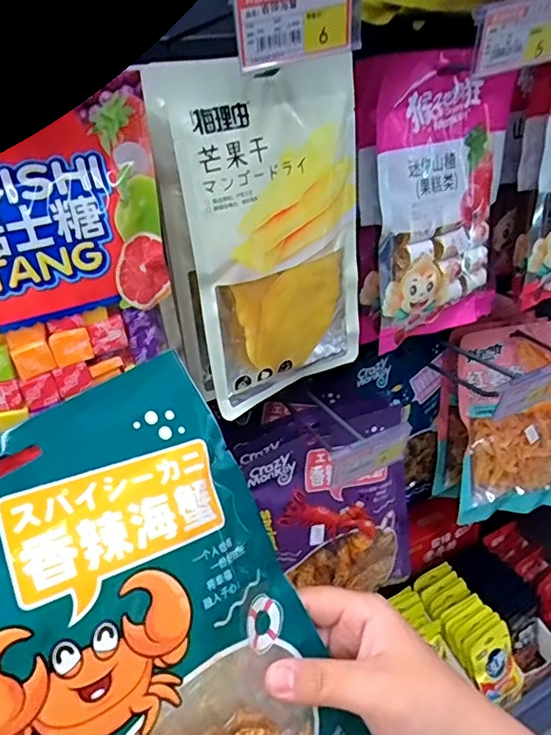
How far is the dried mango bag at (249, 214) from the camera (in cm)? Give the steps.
Opposite edges: (214, 59), (239, 416)
Physical span: about 27.5 cm
Apparent span = sqrt((239 - 214)^2 + (416 - 59)^2) = 358 px
Focal length: about 530 px
Depth = focal length * physical span / apparent span = 530 * 27.5 / 358 = 40.7 cm
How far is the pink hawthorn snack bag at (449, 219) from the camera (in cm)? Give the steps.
Opposite edges: (446, 50), (446, 329)
Physical span: about 26.2 cm
Apparent span = 329 - 50 = 279 px
Depth = focal length * physical span / apparent span = 530 * 26.2 / 279 = 49.8 cm
